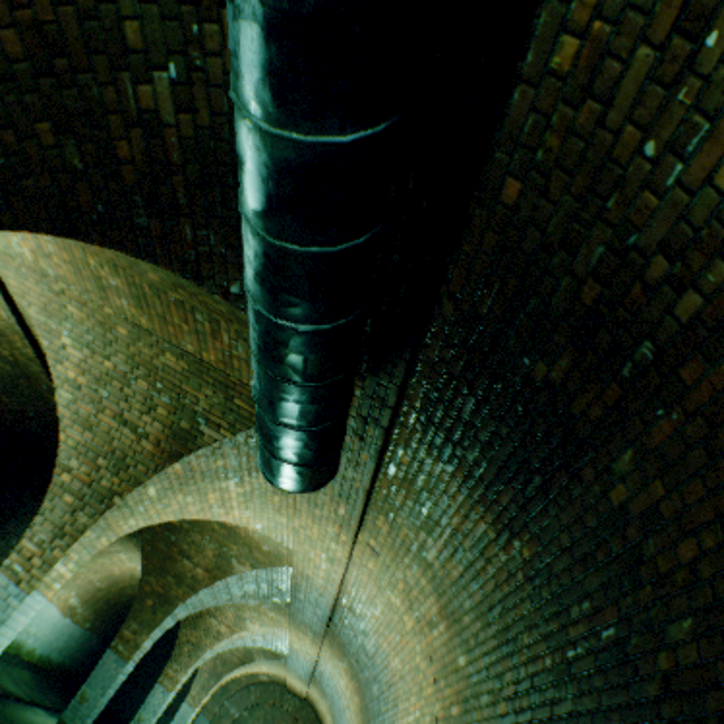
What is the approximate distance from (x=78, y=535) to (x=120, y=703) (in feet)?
67.7

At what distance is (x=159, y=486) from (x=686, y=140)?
6143mm

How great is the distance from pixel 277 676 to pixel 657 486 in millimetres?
22410

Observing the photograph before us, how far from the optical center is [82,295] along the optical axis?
622cm

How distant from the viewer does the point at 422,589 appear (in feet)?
20.8

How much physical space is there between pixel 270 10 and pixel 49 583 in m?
6.64

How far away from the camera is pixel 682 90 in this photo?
7.33 ft

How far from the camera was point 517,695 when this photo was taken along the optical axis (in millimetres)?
4166

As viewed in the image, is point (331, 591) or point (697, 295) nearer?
point (697, 295)

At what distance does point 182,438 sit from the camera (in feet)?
21.3

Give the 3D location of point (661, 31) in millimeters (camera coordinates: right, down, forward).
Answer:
(942, -1049, 2212)

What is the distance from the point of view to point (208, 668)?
18.9 m

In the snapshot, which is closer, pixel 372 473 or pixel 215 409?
pixel 372 473

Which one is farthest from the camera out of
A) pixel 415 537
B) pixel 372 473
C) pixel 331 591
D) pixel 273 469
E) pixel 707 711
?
pixel 331 591

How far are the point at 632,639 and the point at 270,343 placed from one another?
219cm

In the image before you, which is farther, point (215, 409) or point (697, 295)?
point (215, 409)

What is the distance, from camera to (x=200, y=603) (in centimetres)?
1127

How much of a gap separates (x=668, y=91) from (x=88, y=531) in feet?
21.6

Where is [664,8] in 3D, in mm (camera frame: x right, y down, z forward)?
(934, -1100, 2172)

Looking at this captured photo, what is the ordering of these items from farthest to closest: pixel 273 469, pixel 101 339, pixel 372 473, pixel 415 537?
pixel 101 339 > pixel 415 537 > pixel 372 473 > pixel 273 469

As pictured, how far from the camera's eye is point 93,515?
660cm

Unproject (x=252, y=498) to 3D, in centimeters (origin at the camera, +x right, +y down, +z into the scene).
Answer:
(-143, 176, 765)

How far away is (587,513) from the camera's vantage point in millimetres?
3325
